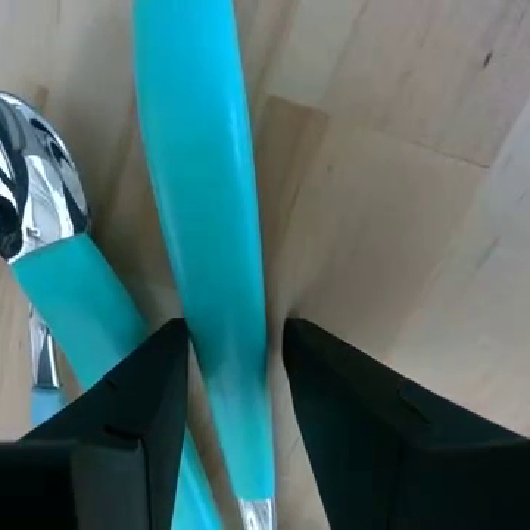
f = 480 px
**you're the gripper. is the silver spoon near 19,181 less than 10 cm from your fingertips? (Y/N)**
Y.

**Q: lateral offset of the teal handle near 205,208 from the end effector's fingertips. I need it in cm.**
left by 1.1

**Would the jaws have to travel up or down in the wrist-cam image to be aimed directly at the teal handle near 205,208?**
up

